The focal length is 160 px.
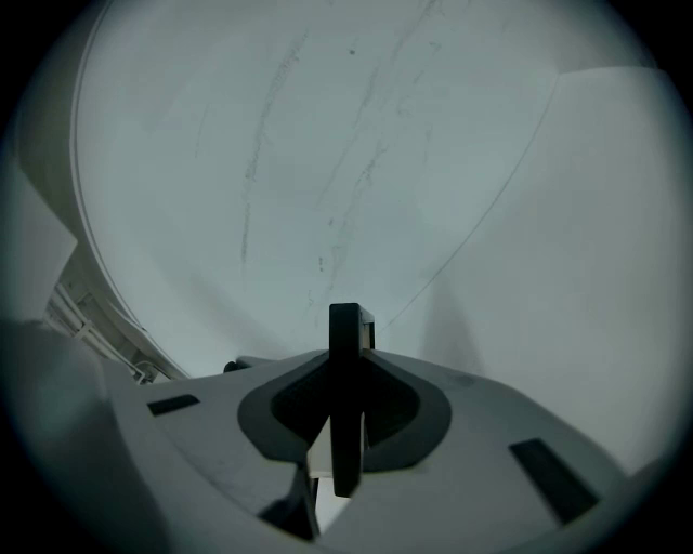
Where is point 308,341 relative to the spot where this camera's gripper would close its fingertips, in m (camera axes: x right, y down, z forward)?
(-0.091, 0.120, 0.275)

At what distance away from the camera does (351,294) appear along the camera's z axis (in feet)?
0.89

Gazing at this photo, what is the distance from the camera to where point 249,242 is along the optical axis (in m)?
0.23

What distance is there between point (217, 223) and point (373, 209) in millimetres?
237

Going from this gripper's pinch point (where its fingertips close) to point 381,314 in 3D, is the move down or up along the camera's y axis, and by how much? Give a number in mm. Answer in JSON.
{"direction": "down", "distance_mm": 26}

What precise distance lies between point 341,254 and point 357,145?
136 millimetres

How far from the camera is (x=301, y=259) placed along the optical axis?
237 mm

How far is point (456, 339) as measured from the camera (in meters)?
0.32

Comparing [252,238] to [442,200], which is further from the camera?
[252,238]

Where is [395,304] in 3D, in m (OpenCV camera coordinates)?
(0.083, 0.057, 0.273)

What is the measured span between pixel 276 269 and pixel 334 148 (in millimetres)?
194

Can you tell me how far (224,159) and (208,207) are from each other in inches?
3.23

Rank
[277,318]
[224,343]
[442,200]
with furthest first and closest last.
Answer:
[224,343] > [277,318] > [442,200]

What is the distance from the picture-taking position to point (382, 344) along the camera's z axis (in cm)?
34.8

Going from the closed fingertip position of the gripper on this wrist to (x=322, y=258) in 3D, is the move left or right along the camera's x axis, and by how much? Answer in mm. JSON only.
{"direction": "left", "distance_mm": 30}

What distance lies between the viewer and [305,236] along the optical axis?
0.21 meters

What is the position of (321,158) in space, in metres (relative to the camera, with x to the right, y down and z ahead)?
(-0.029, -0.123, 0.156)

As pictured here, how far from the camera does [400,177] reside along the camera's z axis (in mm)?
160

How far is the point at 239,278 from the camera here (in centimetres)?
27.7

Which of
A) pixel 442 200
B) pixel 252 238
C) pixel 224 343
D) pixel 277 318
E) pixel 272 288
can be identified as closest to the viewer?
pixel 442 200

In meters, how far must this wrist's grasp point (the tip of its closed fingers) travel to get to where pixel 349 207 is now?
0.15

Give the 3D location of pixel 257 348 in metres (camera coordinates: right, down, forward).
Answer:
(-0.287, 0.246, 0.452)

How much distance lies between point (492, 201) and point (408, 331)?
26.8 centimetres

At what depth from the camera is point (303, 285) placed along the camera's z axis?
0.879 feet

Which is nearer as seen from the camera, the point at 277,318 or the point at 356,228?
the point at 356,228

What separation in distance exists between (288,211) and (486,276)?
31.2 centimetres
